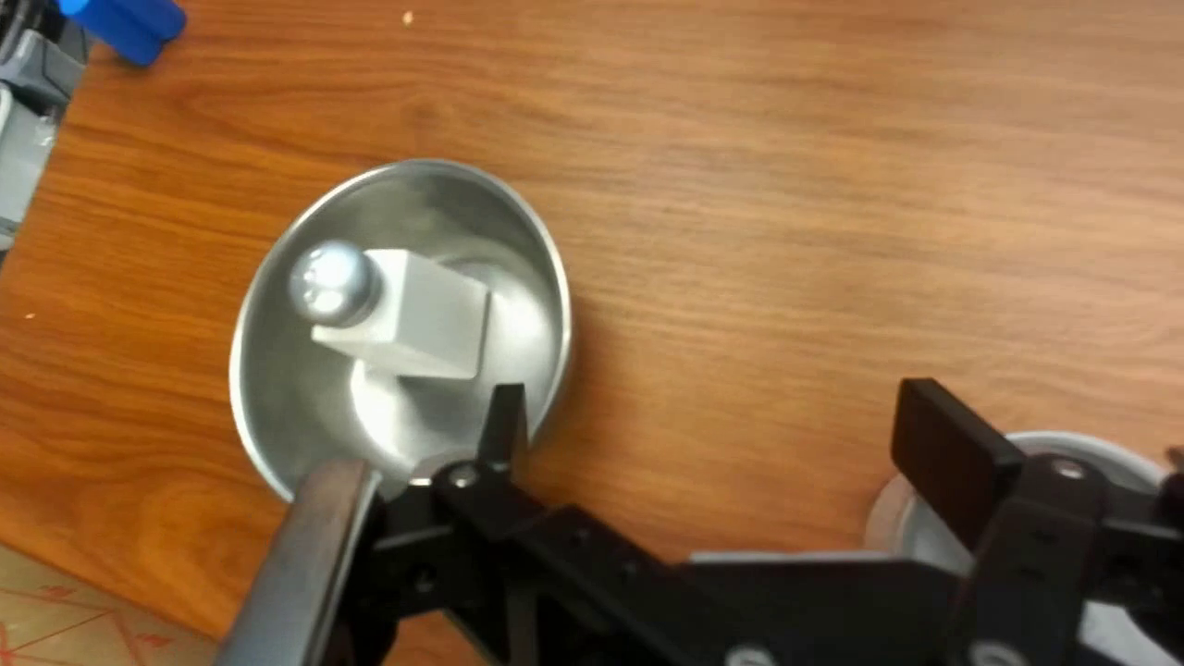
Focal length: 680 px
Measured from the steel bowl at 322,408, is the shiny knob up or down in the camera frame?
up

With the gripper camera view in mind, would the shiny knob be narrower than 2 inches? Return a boolean.
true

To be centred horizontally in the shot, must the shiny knob move to the right or to the left?
right

